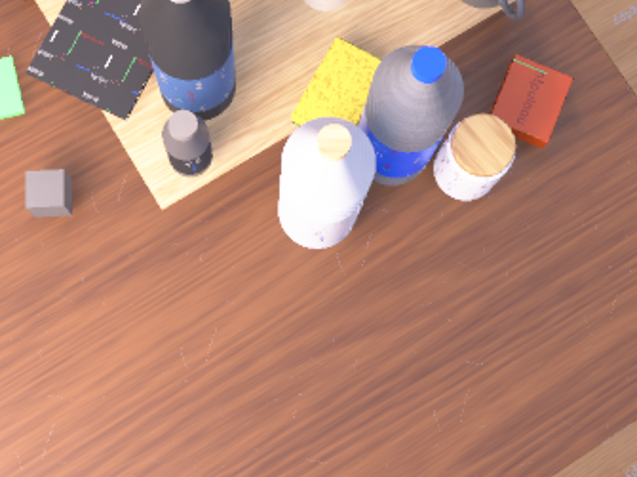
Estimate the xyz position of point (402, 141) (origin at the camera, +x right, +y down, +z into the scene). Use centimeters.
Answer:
(8.2, -9.5, 112.7)

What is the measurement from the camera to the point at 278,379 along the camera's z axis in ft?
4.18

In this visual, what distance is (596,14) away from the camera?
87.25 inches

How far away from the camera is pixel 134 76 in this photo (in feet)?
4.30

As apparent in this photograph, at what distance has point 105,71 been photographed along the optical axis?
1.31 metres

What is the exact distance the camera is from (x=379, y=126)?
112.6 centimetres

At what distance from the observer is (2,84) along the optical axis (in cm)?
130.8

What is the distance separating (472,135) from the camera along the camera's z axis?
3.946 feet

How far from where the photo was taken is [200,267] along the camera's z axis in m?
1.29

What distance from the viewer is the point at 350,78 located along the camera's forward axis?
130.6 centimetres
